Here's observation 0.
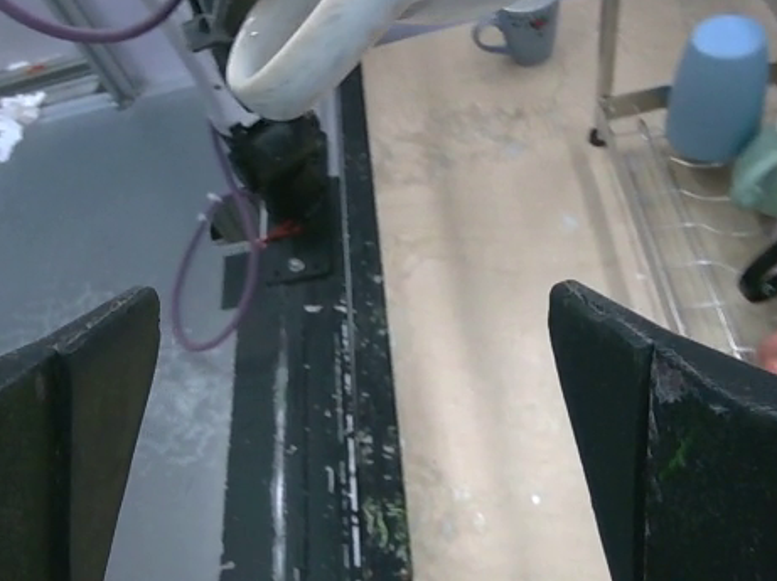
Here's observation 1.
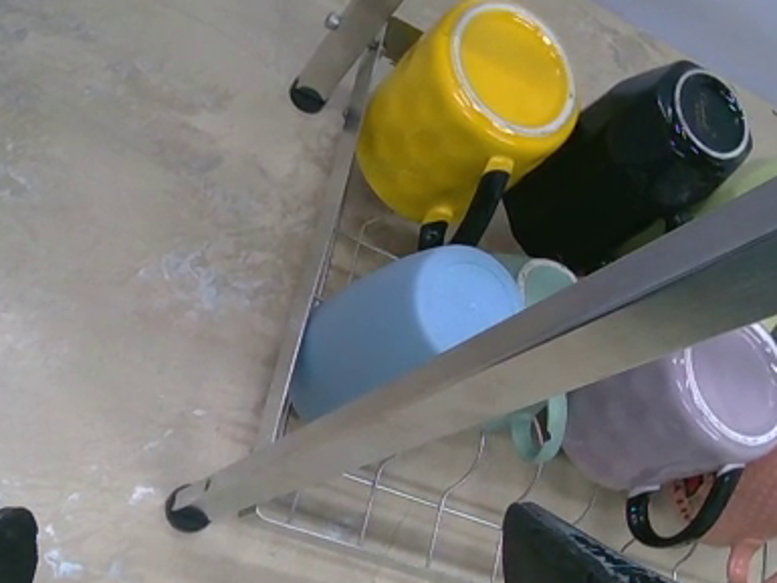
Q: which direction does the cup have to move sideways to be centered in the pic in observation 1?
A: left
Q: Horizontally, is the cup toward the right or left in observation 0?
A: right
